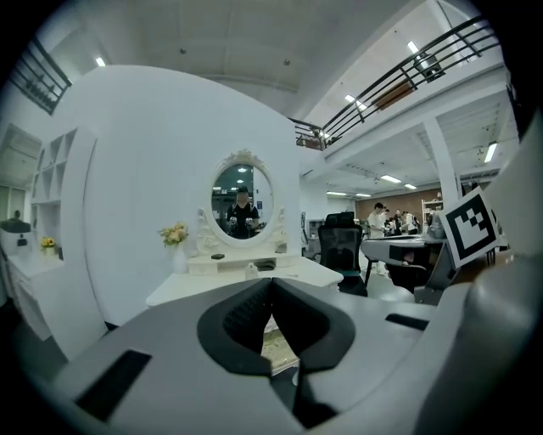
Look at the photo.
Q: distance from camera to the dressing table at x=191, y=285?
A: ~56.1 centimetres.
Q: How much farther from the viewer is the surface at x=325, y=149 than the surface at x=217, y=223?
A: ~218.0 centimetres.
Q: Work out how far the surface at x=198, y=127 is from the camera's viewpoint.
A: ~82.6 centimetres.
